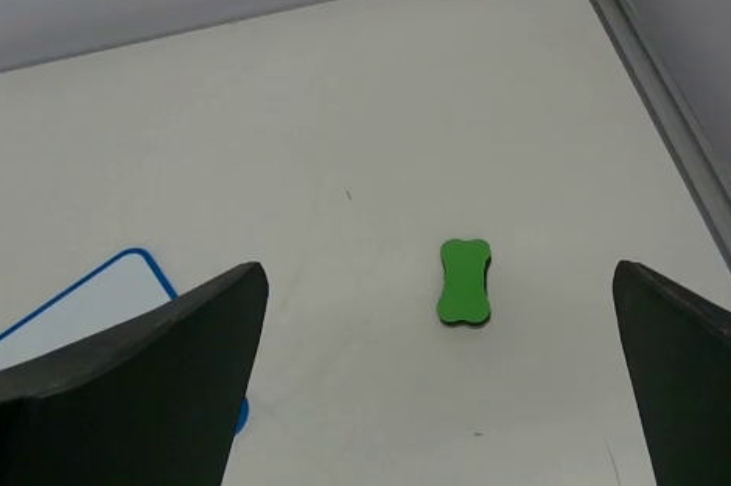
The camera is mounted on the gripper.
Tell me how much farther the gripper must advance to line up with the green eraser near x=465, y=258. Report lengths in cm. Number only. 20.0
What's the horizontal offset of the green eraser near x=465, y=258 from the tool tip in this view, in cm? right: 2.0
